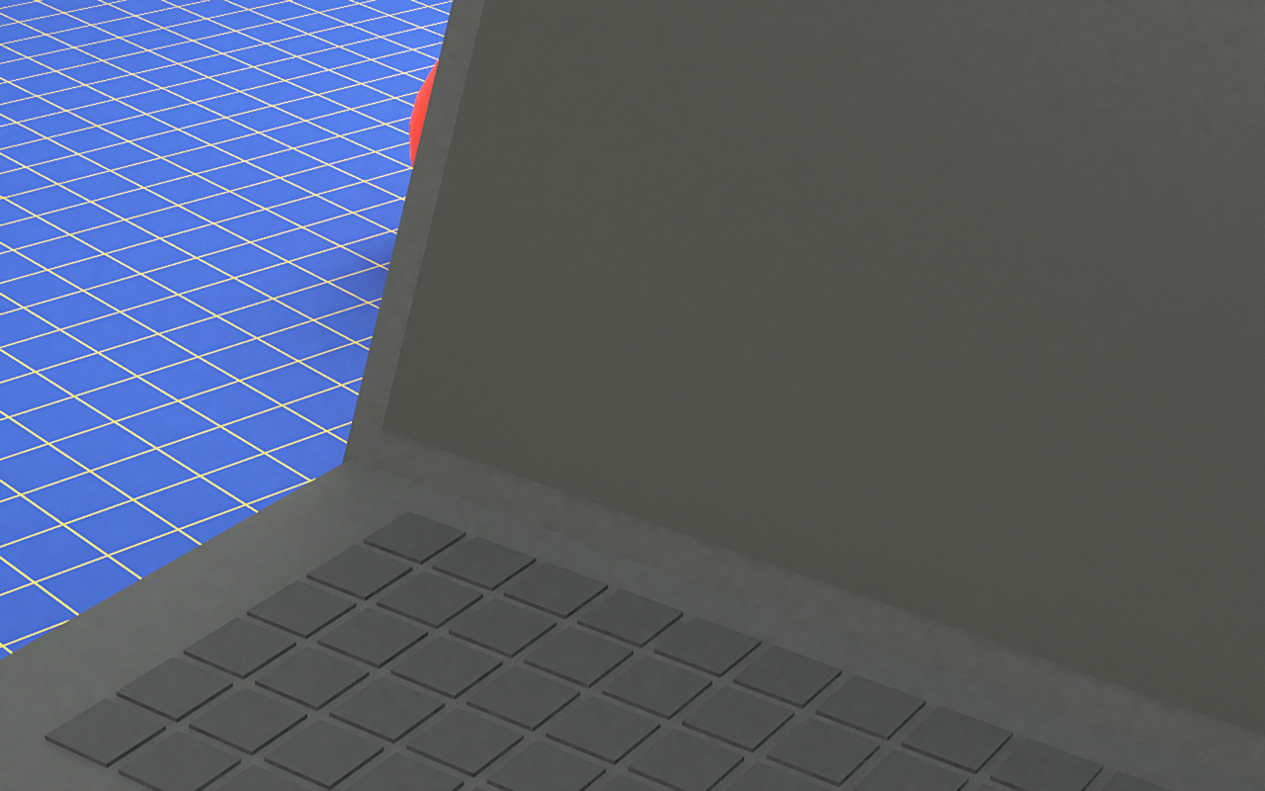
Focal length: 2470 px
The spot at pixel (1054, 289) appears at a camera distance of 49.1 cm.
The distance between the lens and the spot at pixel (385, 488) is 56.4 cm.
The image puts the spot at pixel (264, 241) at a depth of 72.5 cm.
